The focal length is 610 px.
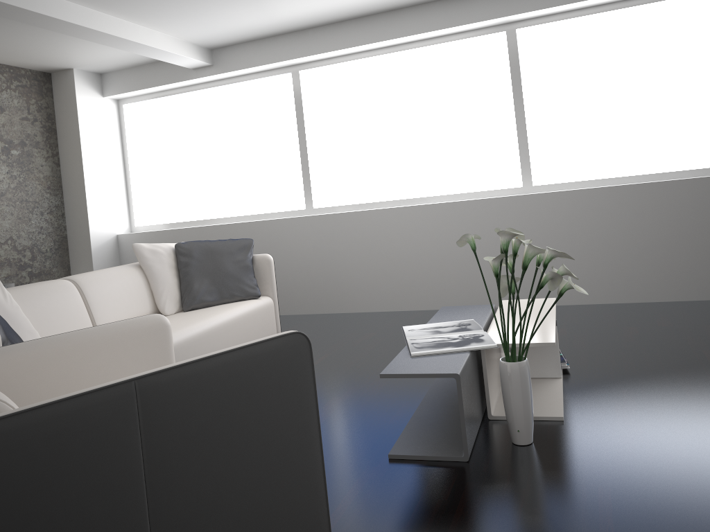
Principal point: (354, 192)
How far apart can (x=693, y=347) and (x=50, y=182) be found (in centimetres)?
541

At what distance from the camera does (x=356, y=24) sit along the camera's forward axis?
519 centimetres

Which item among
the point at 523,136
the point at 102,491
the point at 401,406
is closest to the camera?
the point at 102,491

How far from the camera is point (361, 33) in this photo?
17.0 ft

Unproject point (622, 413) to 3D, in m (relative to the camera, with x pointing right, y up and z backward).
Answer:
(1.08, -0.89, -2.46)

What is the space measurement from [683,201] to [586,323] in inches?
47.1

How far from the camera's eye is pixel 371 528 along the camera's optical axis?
5.89ft

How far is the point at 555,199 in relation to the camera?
4.66 metres

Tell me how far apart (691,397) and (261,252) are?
378cm

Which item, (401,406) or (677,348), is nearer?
(401,406)

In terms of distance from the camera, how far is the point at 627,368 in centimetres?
301

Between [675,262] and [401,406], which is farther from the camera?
[675,262]

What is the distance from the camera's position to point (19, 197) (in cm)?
546

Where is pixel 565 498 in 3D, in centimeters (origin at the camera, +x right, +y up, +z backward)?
(64, -93, -185)

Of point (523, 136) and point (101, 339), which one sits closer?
point (101, 339)

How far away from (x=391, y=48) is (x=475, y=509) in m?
4.10

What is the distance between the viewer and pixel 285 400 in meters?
1.46

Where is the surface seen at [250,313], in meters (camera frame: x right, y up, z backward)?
(-0.66, -0.76, -3.84)

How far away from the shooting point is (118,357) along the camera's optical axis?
6.21 feet

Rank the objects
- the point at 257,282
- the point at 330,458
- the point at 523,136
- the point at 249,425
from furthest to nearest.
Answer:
the point at 523,136 > the point at 257,282 > the point at 330,458 > the point at 249,425

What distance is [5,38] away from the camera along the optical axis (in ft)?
15.6

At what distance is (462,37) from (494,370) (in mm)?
3129

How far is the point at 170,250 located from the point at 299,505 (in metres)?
2.85
